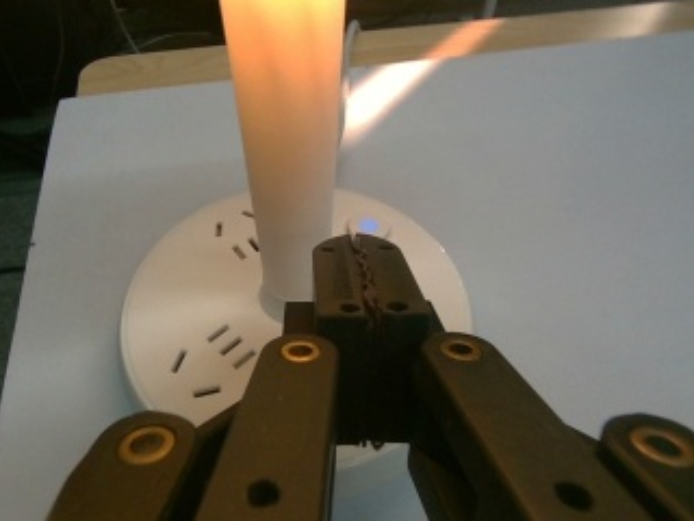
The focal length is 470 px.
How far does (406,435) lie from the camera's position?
0.083 metres

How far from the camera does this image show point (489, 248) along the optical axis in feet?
0.718

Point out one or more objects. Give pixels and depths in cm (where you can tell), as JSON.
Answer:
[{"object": "glowing stem", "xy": [287, 142], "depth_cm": 10.0}, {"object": "small blue light", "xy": [369, 226]}]

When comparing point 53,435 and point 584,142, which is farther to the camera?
point 584,142

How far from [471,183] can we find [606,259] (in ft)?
0.233

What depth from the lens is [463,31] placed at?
1.302 feet

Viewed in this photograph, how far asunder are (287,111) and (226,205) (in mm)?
99

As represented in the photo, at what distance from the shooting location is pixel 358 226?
17.9 centimetres

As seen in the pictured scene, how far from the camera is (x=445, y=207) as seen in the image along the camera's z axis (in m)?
0.235

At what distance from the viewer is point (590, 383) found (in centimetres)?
17.8

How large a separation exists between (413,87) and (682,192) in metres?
0.159

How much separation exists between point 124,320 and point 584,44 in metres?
0.367

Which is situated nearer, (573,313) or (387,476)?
(387,476)

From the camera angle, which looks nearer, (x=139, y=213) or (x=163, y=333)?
(x=163, y=333)

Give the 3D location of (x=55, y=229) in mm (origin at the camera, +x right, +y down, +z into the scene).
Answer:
(-138, -15, 212)

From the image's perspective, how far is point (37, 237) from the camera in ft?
0.682

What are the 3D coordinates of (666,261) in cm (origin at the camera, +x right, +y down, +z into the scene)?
(14.1, 0.1, 22.0)

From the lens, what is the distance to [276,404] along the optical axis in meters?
0.060
